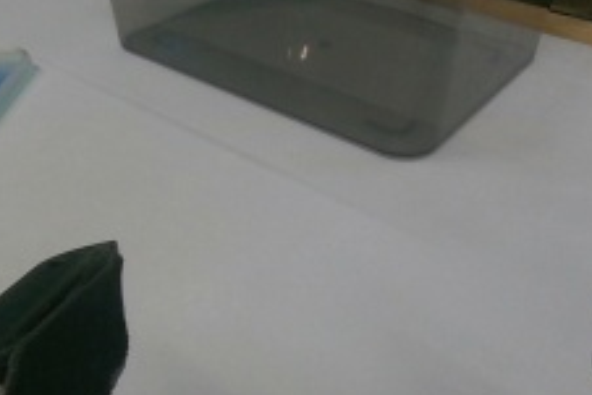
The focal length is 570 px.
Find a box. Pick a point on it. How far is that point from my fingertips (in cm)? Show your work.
Where the fingertips would meet: pixel (348, 275), depth ≈ 11.2 cm
Box: pixel (318, 19), depth ≈ 25.3 cm
Ahead = object depth - fingertip depth = 25.3 - 11.2 = 14.1 cm
Right of the fingertips ≈ -0.2 cm
Down from the fingertips ≈ -10.6 cm
Straight-line distance = √(ahead² + right² + down²) = √(14.1² + (-0.2)² + (-10.6)²) = 17.6 cm
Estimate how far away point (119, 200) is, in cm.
25.0
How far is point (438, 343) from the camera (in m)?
0.194
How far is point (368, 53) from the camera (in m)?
0.248
